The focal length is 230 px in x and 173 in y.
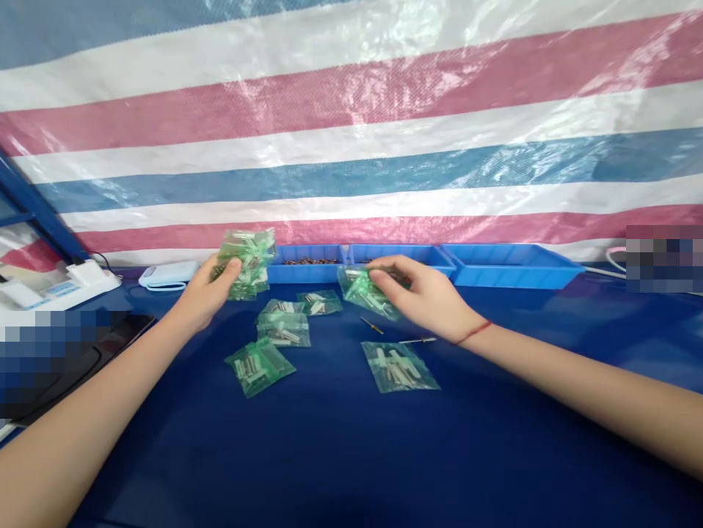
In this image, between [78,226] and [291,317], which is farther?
[78,226]

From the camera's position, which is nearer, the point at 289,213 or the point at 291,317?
the point at 291,317

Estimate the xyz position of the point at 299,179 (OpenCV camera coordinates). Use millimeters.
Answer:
(-88, -191, 381)

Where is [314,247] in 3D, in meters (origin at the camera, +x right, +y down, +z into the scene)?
(-0.073, -0.043, 0.445)

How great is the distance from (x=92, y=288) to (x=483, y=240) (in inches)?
27.16

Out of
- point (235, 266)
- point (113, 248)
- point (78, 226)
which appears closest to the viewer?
point (235, 266)

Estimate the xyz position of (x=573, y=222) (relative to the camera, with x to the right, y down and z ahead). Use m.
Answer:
(0.339, -0.089, 0.486)

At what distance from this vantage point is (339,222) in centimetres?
45.9

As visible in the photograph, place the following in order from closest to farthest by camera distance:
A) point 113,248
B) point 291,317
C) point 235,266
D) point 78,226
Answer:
point 235,266, point 291,317, point 78,226, point 113,248

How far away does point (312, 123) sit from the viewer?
0.32 metres

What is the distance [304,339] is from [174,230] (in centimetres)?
41.4

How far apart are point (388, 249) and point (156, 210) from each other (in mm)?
476

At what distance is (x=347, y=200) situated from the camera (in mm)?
429

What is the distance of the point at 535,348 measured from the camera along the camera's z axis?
234 mm

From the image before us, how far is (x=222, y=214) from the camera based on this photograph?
0.42 metres

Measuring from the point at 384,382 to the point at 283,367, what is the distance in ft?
0.33

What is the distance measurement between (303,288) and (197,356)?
19.6 centimetres

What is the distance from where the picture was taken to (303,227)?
1.482ft

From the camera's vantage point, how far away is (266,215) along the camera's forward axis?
43.0 centimetres

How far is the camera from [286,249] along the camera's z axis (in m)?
0.44

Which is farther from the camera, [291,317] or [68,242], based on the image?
[68,242]

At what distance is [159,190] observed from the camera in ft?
1.19

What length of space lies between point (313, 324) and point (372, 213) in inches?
11.49
